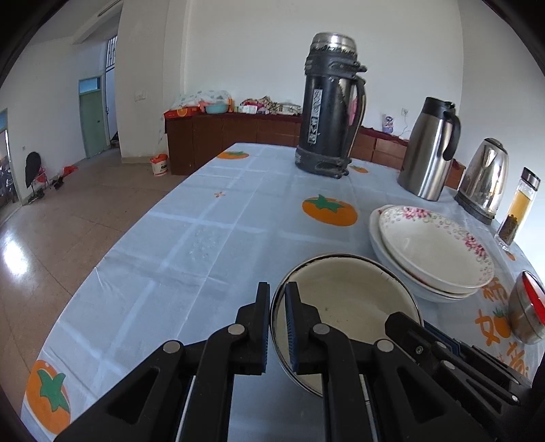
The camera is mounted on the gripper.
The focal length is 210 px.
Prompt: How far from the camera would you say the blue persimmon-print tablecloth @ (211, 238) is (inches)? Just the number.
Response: 9.6

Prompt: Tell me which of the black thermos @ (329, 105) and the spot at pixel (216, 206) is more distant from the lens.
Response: black thermos @ (329, 105)

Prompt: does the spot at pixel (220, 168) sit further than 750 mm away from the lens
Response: Nope.

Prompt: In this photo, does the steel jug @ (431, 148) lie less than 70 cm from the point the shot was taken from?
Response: Yep.

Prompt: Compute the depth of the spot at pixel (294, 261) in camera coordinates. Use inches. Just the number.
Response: 8.8

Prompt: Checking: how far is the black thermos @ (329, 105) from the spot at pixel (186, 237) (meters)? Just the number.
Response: 0.353

